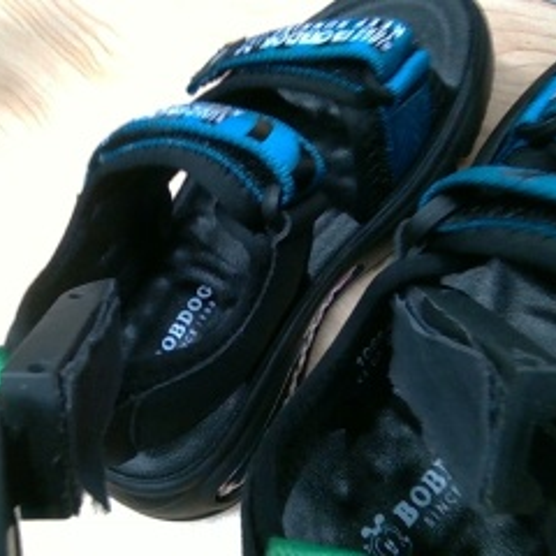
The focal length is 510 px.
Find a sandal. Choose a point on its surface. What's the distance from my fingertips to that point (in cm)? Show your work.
Where the fingertips would meet: at (256, 307), depth: about 11.2 cm
Sandal: at (332, 121), depth: about 13.8 cm
Ahead = object depth - fingertip depth = 13.8 - 11.2 = 2.6 cm
Right of the fingertips: about 2.3 cm
Down from the fingertips: about -4.9 cm
Total distance = sqrt(ahead^2 + right^2 + down^2) = sqrt(2.6^2 + 2.3^2 + (-4.9)^2) = 6.0 cm
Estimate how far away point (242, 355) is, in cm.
12.9
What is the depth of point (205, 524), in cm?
15.9
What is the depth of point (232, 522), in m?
0.156
